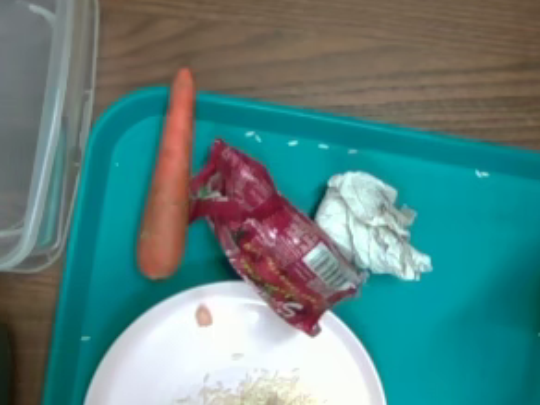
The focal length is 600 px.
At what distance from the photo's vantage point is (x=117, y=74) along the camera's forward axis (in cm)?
39.9

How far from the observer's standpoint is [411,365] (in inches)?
15.33

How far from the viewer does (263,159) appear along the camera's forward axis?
398mm

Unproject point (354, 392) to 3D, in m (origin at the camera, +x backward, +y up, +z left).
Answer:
(-0.376, -0.122, -0.054)

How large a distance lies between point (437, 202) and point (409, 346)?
0.10 metres

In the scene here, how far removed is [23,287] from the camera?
37.6cm

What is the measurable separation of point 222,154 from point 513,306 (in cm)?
22.2

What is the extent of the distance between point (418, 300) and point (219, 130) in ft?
0.57

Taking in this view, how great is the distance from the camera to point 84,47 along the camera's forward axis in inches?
14.98

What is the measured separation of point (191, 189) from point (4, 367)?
0.15m

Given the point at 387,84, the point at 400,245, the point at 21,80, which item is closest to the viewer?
the point at 400,245

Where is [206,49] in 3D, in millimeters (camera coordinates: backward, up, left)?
(-406, 100, 41)

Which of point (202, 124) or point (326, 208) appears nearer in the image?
point (326, 208)

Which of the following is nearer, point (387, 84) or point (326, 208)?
point (326, 208)

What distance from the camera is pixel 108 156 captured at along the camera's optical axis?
0.39m

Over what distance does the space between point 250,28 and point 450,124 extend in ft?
0.50

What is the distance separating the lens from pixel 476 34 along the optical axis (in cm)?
42.6

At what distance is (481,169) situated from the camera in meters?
0.41

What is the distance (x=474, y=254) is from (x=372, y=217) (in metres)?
0.09

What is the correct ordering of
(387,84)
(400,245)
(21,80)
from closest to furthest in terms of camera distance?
(400,245)
(21,80)
(387,84)

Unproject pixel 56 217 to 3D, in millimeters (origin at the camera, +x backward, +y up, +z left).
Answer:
(-367, -9, 127)

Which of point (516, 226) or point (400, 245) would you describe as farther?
point (516, 226)

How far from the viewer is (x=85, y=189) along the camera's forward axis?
0.37m
